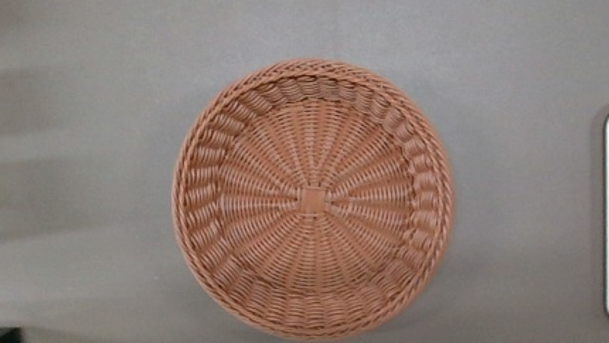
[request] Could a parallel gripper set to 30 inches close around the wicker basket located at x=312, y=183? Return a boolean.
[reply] True
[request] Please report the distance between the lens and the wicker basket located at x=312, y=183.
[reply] 24.2 inches
